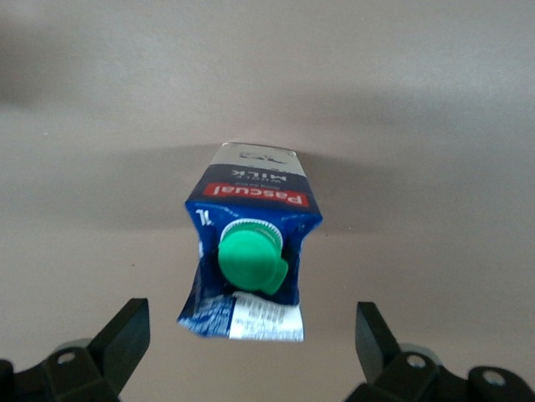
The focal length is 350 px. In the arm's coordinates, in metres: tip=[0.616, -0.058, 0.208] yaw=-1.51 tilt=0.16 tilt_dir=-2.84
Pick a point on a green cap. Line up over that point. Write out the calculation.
Green cap: pixel (251, 263)
Where the gripper would land: (253, 306)
Gap right in the image: about 0.000 m
Gap up in the image: about 0.025 m
Image right, in the arm's axes = (cos(yaw), sin(yaw)) = (cos(-1.51), sin(-1.51)) = (0.061, -0.998)
Image up, in the arm's axes = (-sin(yaw), cos(yaw)) = (0.998, 0.061)
Move = gap right * image right + gap up * image up = 0.000 * (0.061, -0.998) + 0.025 * (0.998, 0.061) = (0.025, 0.002) m
New position = tip + move = (0.616, -0.058) + (0.025, 0.002) = (0.641, -0.056) m
Distance to move = sqrt(0.025^2 + 0.002^2) = 0.025 m
Lined up before the move (within 0.02 m)? 0.025 >= 0.02, so no
